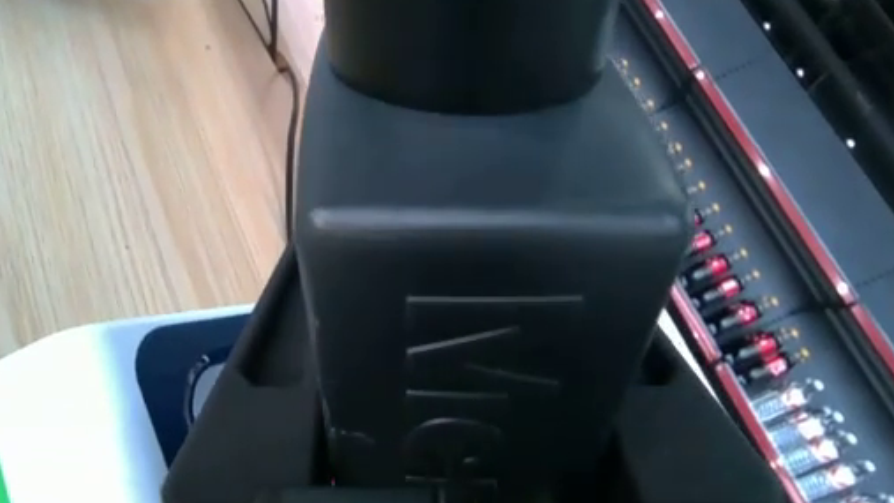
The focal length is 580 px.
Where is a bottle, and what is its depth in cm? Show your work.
Pixel: (843, 475)
Opposite edges: (803, 491), (874, 464)
Size in the image = √((874 - 803)² + (491 - 464)²) = 76 px
Real size ≈ 20.0 cm
Depth = focal length × real size / size in the image = 580 × 20.0 / 76 = 152.6 cm
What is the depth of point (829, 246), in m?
1.66
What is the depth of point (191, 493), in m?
0.07
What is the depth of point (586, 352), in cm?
6.2
